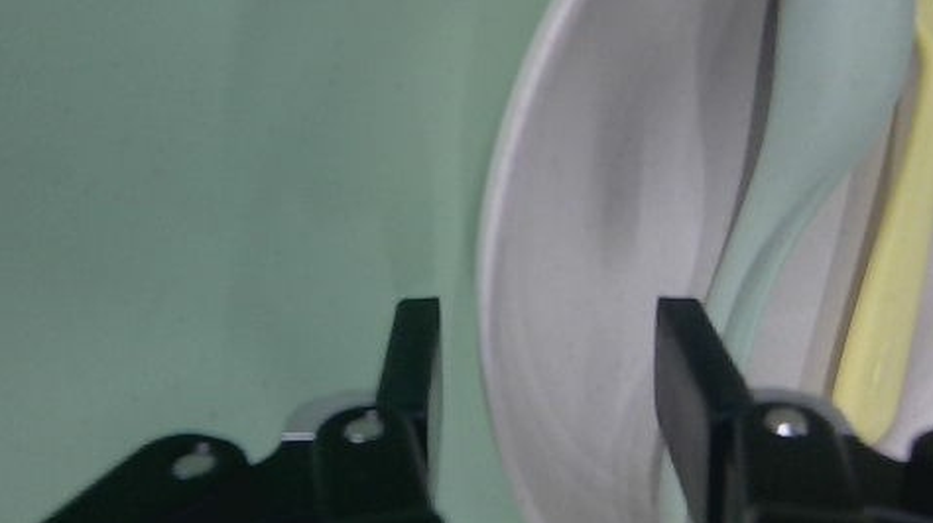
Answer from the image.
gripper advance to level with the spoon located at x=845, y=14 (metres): 0.031
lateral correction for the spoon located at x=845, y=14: right
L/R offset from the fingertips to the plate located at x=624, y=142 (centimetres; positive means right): 1.5
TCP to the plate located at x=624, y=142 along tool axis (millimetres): 26
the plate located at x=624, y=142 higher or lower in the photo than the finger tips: higher
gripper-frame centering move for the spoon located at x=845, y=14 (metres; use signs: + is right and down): 0.057, -0.057
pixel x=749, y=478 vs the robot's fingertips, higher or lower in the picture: lower
